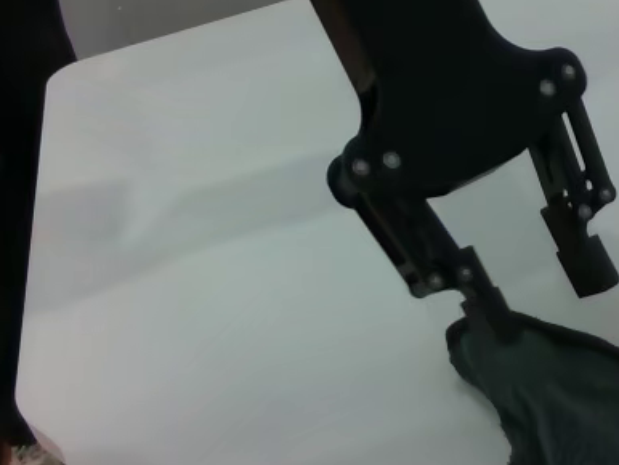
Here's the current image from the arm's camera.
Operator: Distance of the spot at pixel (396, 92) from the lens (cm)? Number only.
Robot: 27.0
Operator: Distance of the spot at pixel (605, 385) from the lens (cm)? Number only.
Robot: 33.9
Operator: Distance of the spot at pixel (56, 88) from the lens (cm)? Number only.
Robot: 70.0
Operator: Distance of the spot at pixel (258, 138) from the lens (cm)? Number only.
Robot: 57.5
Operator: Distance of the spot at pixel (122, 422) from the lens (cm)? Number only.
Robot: 39.9
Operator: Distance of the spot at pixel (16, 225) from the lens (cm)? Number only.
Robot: 133.4
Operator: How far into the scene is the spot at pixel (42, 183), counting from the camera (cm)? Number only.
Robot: 58.9
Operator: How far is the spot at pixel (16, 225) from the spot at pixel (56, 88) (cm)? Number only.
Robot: 67.4
